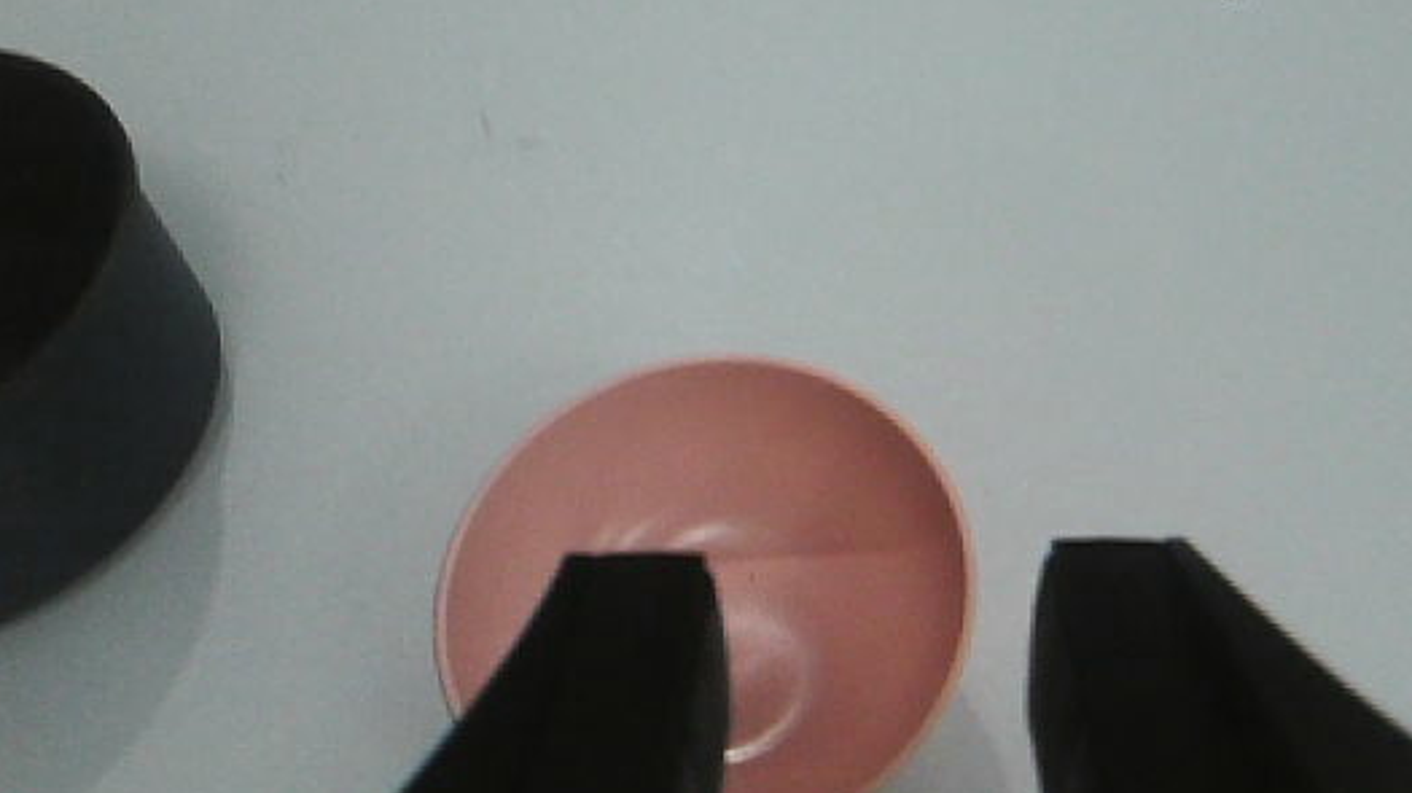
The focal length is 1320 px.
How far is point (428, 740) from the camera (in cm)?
36.9
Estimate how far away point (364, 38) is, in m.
0.561
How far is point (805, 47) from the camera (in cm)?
55.2
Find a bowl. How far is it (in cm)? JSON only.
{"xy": [757, 463], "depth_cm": 38.6}
